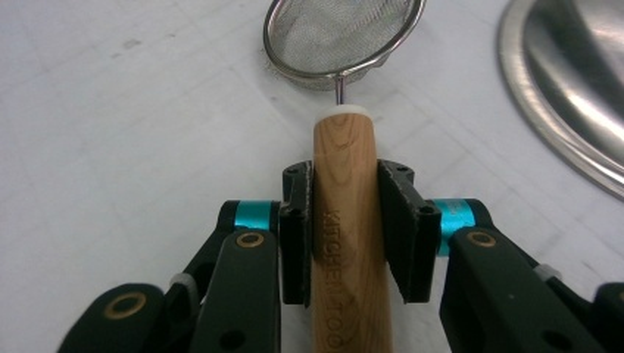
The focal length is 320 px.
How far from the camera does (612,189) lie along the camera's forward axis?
10.8 centimetres

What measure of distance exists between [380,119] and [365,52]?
0.03 m

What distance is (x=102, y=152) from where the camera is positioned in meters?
0.13

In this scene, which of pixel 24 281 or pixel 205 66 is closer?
pixel 24 281

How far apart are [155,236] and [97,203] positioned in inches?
1.14

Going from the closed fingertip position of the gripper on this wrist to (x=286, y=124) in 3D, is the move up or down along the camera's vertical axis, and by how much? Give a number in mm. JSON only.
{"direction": "up", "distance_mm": 28}

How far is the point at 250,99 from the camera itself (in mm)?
138

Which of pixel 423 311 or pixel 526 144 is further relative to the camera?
pixel 526 144

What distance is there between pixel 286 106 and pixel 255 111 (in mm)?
13

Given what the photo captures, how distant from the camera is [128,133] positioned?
0.443ft

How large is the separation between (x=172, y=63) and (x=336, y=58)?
0.08 meters

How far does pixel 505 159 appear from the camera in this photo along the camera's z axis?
118 millimetres

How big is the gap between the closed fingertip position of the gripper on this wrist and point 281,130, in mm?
37

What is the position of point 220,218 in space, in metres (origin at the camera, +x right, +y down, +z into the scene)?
(-0.022, 0.010, 0.078)

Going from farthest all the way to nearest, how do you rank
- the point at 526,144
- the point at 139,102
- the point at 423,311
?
the point at 139,102 > the point at 526,144 > the point at 423,311

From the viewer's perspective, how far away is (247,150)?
127mm

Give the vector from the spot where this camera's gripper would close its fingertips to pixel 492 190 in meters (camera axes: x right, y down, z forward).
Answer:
(0.055, -0.001, 0.001)

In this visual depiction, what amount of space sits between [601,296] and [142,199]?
0.433 ft

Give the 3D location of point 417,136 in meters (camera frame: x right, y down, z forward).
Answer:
(0.041, -0.016, 0.125)

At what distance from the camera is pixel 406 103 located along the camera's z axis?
5.18 inches

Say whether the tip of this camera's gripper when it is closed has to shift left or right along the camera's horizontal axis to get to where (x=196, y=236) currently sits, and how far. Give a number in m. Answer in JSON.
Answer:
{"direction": "left", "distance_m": 0.050}

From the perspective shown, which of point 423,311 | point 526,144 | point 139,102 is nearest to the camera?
point 423,311

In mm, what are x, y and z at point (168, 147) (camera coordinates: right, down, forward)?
(-58, -12, 131)

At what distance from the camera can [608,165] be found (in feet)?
0.36

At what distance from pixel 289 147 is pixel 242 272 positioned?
0.248ft

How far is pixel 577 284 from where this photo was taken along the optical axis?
0.323 ft

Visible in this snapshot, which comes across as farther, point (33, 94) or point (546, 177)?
point (33, 94)
